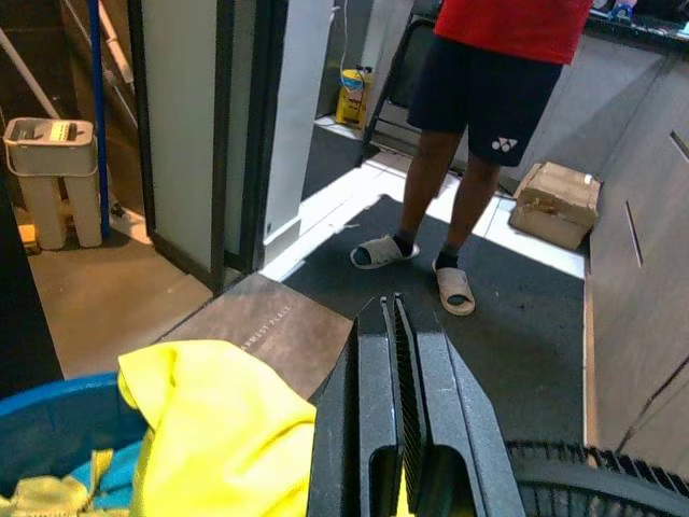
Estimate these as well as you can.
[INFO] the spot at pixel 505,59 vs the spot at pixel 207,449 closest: The spot at pixel 207,449
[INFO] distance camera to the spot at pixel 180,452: 12 inches
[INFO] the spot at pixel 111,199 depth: 55 inches
